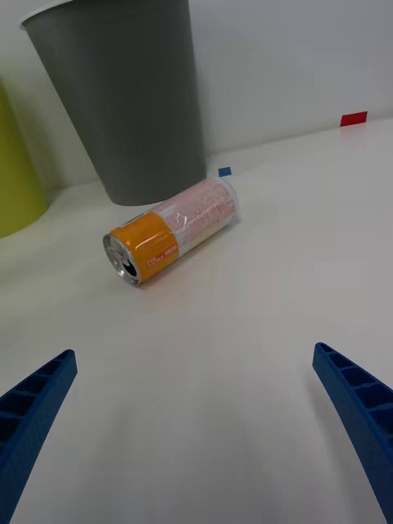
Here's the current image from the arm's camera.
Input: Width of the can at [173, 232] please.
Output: Approximately 5 centimetres.
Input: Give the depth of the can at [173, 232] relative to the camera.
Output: Approximately 28 centimetres.
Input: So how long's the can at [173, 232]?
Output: Approximately 14 centimetres.
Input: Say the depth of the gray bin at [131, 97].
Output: Approximately 36 centimetres.
